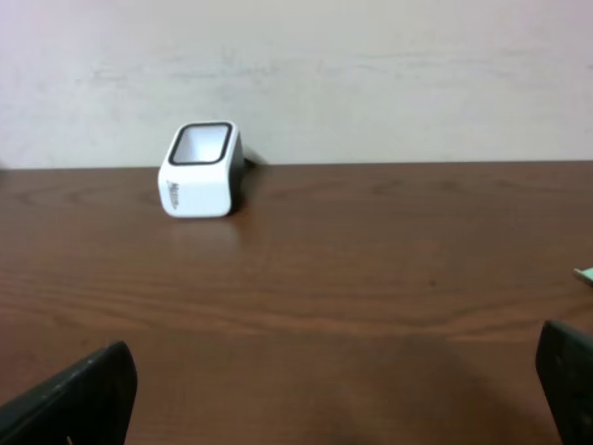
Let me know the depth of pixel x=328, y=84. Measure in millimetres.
Estimated at 561 mm.
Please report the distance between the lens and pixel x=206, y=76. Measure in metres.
Roughly 0.587 m from the viewpoint.
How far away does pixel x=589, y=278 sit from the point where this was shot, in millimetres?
Around 334 mm.
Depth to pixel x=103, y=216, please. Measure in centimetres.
I'd say 54.1 cm.
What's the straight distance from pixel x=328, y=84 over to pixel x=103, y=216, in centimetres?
About 35.1 cm, straight-line.
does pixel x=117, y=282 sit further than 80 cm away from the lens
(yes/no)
no
